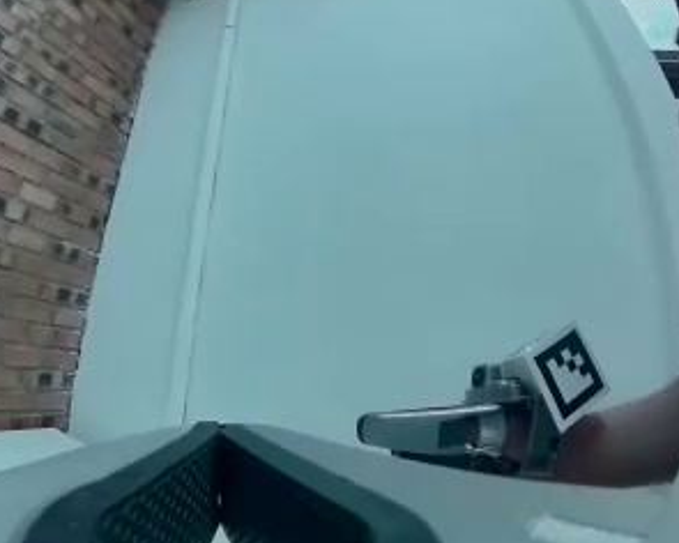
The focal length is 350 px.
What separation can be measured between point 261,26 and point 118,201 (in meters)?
0.70

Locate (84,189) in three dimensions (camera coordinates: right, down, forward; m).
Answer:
(-0.711, -0.240, 0.789)

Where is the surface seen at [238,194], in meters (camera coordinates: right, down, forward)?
(-0.227, -0.181, 0.771)

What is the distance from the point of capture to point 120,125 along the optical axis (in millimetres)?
918

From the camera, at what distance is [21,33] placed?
537mm

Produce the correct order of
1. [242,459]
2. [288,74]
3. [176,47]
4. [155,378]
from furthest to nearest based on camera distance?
[176,47]
[288,74]
[155,378]
[242,459]

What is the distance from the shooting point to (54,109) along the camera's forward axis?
0.67 meters

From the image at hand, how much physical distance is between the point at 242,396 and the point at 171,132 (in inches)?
30.31

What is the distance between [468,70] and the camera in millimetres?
678

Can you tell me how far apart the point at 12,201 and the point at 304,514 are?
940mm

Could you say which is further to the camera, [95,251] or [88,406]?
[95,251]

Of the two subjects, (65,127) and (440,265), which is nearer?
(440,265)

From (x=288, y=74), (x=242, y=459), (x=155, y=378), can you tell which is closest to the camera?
(x=242, y=459)

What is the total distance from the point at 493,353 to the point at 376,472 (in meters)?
0.53

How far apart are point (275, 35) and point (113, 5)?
62.6 centimetres

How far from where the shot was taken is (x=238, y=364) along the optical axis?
66.7 cm

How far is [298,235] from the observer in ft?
2.31

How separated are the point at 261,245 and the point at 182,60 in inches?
30.51

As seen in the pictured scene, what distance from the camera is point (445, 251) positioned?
2.015ft

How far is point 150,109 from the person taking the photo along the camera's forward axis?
3.112ft

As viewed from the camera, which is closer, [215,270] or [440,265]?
[440,265]

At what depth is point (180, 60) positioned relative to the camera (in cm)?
96.8

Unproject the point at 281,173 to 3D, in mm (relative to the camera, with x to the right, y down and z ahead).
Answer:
(-120, -217, 751)
